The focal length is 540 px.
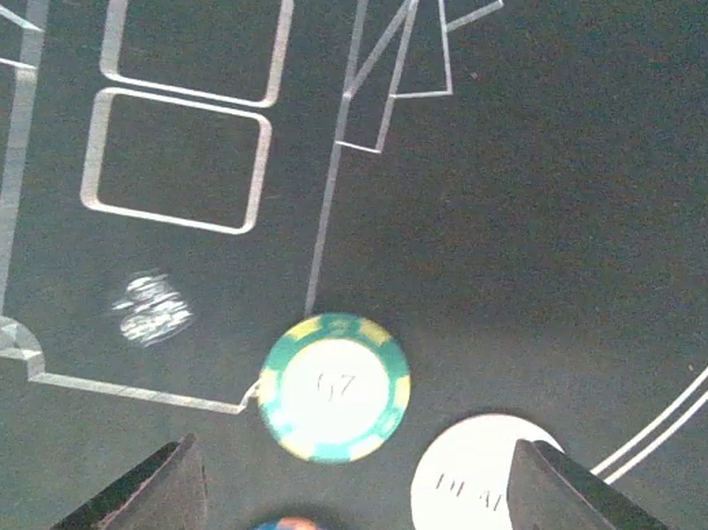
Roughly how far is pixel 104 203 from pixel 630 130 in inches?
5.92

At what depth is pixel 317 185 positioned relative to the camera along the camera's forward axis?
0.150 m

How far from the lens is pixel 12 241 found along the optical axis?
0.474ft

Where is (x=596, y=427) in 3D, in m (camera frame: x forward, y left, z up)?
(0.157, -0.072, -0.048)

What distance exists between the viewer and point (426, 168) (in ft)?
0.498

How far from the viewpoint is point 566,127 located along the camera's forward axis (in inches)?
6.07

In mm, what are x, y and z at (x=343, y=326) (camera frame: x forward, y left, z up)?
(144, 3, -17)

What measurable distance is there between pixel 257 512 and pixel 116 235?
0.089 metres

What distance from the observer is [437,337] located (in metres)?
0.153

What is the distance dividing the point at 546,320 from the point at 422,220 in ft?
0.153

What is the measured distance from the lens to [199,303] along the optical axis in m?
0.148

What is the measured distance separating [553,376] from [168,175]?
0.124 m

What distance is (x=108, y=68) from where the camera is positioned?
14.5cm

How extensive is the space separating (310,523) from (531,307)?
0.090m

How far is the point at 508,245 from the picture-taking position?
0.505ft

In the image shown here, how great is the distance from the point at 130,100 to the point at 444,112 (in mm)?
87

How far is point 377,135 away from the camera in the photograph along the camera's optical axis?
5.93 inches

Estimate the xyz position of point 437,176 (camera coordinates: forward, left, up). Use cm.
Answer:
(15.2, -2.3, 2.5)
